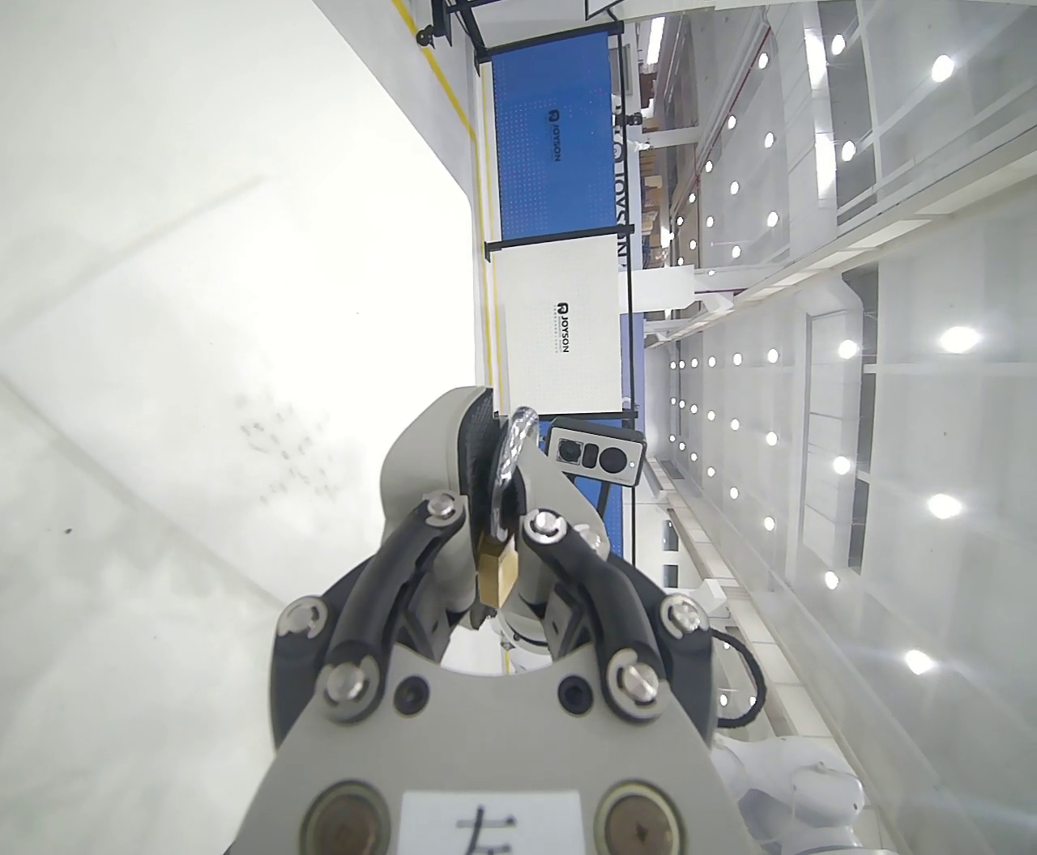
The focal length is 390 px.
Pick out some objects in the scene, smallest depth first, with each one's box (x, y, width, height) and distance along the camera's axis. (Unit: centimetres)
- silver black camera: [546, 417, 101, 70]; 26.5 cm
- blue partition panel: [492, 32, 124, 208]; 267.6 cm
- white partition panel: [494, 235, 128, 178]; 293.2 cm

